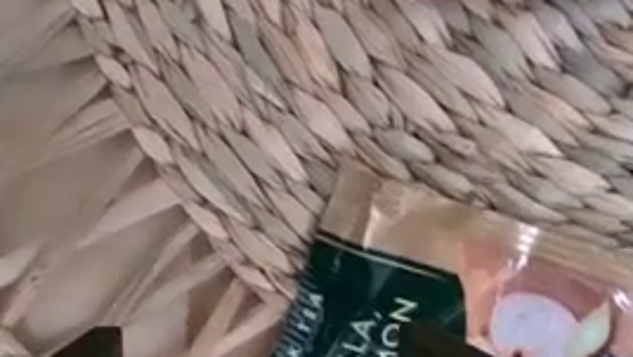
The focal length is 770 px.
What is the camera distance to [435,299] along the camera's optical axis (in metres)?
0.13

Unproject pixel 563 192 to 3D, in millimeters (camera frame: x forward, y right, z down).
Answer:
(131, 39, 3)

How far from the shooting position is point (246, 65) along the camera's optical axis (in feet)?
0.38

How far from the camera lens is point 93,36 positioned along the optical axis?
0.11m

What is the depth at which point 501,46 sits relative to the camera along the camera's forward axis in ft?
0.41

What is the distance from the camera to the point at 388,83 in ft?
0.40

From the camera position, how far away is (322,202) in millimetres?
124

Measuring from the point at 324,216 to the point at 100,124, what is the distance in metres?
0.04

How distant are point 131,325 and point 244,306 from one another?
19mm

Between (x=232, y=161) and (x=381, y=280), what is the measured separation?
0.101 feet

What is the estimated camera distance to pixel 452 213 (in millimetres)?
126

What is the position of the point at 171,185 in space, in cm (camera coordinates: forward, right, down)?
(11.7, -2.3, 0.1)

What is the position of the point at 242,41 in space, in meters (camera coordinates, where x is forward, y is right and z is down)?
(0.114, -0.011, -0.020)

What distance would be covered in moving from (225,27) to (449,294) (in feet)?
0.18

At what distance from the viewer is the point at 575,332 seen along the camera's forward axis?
135 mm

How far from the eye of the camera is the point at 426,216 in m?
0.12

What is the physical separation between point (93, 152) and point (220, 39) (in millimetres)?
25
